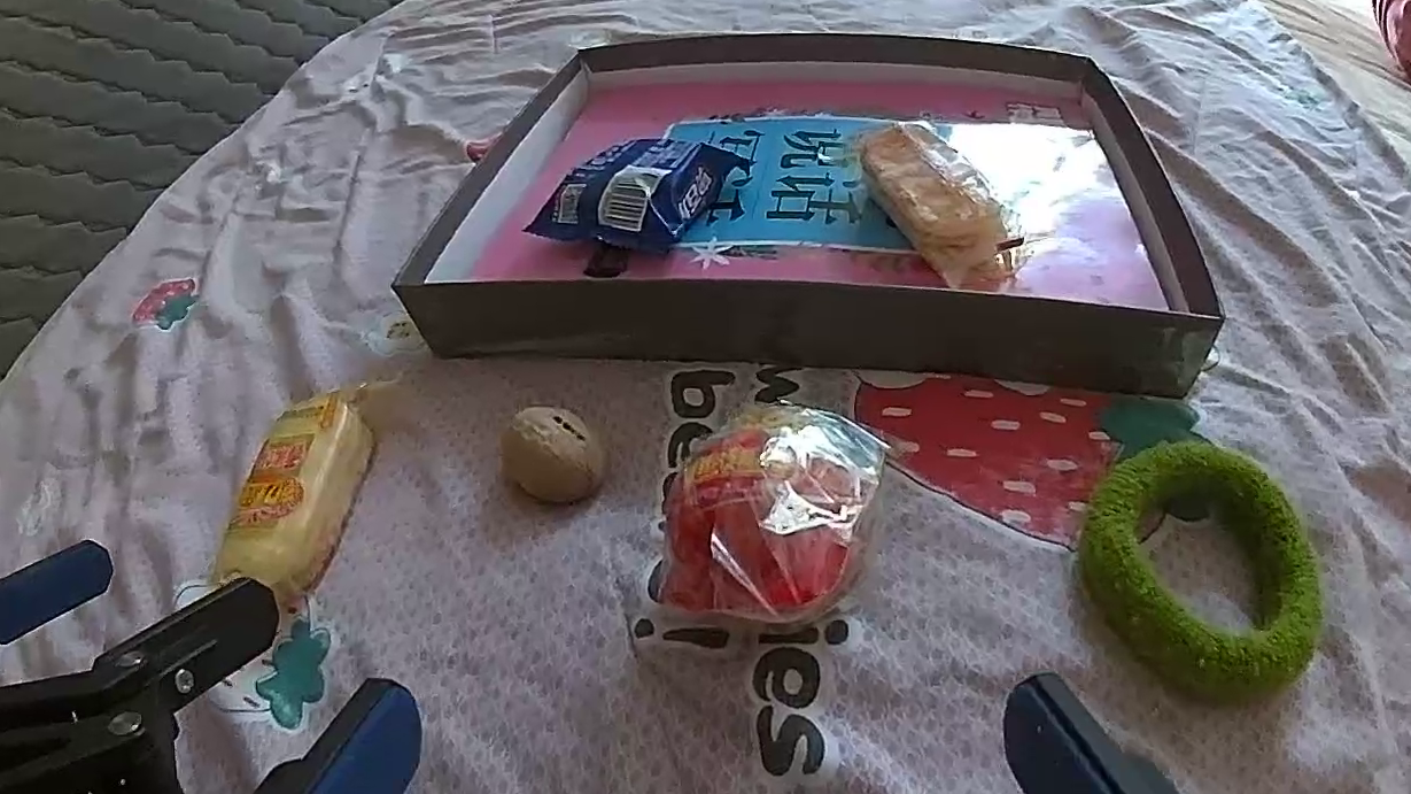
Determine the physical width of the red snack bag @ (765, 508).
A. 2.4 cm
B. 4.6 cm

B. 4.6 cm

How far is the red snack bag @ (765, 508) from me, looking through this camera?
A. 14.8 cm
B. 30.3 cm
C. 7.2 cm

A. 14.8 cm

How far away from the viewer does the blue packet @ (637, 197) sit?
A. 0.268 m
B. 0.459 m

A. 0.268 m

